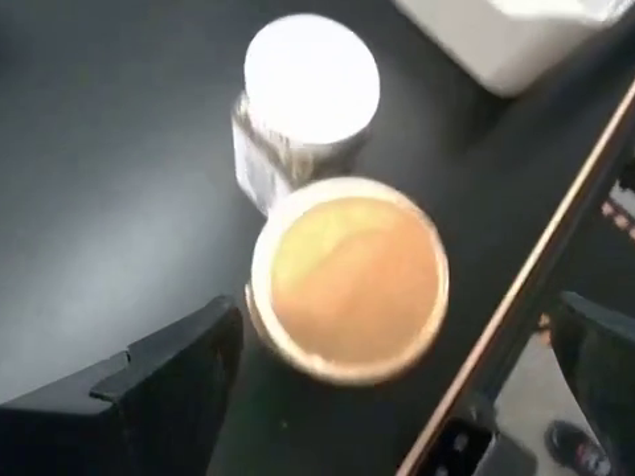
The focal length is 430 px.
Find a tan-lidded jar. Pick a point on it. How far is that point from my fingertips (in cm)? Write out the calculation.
Where the fingertips would meet: pixel (396, 320), depth ≈ 11.0 cm
Tan-lidded jar: pixel (348, 278), depth ≈ 13.1 cm
Ahead = object depth - fingertip depth = 13.1 - 11.0 = 2.1 cm
Right of the fingertips ≈ -1.3 cm
Down from the fingertips ≈ -0.9 cm
Straight-line distance = sqrt(ahead^2 + right^2 + down^2) = sqrt(2.1^2 + (-1.3)^2 + (-0.9)^2) = 2.6 cm
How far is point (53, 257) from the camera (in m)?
0.207
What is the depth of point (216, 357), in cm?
8.8
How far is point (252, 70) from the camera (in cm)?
14.1
